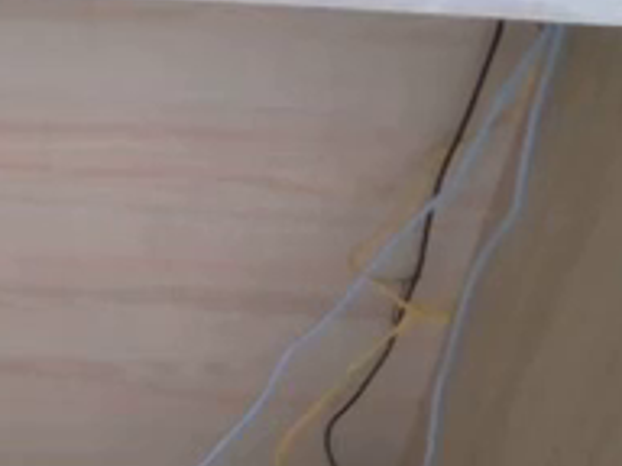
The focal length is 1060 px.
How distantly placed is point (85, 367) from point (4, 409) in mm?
118

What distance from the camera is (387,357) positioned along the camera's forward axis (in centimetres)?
113.4

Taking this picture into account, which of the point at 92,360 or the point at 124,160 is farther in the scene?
the point at 92,360

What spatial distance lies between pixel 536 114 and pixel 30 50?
41.3 centimetres

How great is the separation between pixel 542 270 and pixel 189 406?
0.458 metres

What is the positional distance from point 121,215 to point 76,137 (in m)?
0.094

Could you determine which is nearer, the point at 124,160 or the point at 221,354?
the point at 124,160

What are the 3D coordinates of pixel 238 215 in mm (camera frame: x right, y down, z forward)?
(-69, -15, 1005)

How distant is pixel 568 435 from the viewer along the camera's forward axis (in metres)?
0.824

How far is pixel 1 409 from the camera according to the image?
3.808 ft

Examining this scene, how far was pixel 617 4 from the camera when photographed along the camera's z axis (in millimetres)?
311

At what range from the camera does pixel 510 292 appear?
0.949m

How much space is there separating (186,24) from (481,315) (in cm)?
38.1

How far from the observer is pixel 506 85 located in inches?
35.61

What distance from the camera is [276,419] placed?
1195 mm

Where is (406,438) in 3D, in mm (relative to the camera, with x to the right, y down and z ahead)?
(106, 235, 1230)

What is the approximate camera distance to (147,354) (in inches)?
44.15

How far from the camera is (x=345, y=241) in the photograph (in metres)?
1.038

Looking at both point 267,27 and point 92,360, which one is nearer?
point 267,27

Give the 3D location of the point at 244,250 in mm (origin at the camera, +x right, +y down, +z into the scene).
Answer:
(-65, 18, 1037)

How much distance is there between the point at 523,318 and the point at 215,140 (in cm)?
30.2
